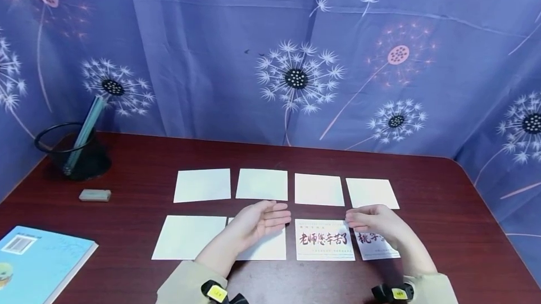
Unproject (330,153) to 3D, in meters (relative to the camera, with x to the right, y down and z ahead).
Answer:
(0.162, 0.006, 0.703)

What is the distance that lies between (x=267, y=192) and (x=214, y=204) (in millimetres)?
113

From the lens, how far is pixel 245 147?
2.311 feet

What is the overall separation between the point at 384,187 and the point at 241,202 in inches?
13.12

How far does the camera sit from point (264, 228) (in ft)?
1.57

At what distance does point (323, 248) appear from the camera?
1.629 ft

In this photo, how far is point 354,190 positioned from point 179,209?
14.77 inches

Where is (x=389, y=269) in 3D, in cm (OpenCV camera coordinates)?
(22.0, 24.3, 47.7)

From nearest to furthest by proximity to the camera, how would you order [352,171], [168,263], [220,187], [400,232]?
[400,232] → [168,263] → [220,187] → [352,171]

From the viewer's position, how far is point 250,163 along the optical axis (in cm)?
65.0

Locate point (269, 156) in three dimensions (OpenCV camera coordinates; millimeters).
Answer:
(-2, 13, 678)

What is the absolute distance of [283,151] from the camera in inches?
27.74

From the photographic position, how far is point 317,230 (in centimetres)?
52.5

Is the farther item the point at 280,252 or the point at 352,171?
the point at 352,171

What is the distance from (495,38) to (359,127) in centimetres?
31.8

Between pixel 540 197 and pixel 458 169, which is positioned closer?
pixel 540 197

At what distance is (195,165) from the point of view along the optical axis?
0.63m

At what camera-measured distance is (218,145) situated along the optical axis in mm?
699

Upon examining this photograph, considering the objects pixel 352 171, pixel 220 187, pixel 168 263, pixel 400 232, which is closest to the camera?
pixel 400 232

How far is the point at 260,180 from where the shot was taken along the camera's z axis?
0.60 m

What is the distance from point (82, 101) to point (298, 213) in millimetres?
535

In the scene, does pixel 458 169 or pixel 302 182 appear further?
pixel 458 169

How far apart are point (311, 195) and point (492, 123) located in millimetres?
496
